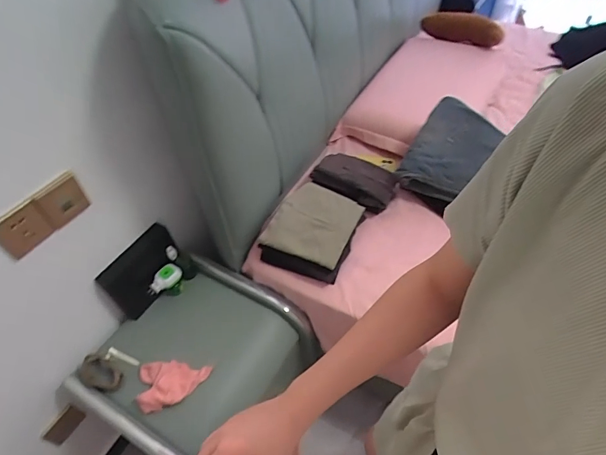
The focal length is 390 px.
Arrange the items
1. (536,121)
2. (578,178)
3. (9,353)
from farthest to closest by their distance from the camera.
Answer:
(9,353), (536,121), (578,178)

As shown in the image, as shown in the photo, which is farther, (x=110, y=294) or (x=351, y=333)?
(x=110, y=294)

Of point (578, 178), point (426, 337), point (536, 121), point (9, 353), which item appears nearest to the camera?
point (578, 178)

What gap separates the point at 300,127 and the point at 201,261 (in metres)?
0.64

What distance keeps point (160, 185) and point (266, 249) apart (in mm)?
299

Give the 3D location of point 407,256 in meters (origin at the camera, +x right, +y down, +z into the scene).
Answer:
(0.273, 0.075, 1.005)

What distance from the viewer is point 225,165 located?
1008 millimetres

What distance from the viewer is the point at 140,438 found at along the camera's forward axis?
82.9 cm

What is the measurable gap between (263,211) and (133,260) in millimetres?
392

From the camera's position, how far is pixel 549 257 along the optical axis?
0.24 meters

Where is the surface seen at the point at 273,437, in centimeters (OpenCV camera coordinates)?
(-3.0, 21.1, 39.2)

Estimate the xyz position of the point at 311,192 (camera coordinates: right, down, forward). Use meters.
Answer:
(0.024, -0.095, 1.047)

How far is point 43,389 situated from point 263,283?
2.023 ft

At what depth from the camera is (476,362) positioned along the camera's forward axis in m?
0.32

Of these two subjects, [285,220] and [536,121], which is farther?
[285,220]

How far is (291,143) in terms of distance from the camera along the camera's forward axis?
1.47 metres

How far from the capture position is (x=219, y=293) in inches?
41.63

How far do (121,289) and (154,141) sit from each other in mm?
401

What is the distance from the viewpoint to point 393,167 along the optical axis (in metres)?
1.21

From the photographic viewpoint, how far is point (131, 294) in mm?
1013

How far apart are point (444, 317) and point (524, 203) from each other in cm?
21.0

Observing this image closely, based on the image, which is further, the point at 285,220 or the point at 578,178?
the point at 285,220

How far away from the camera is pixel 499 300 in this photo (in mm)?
280
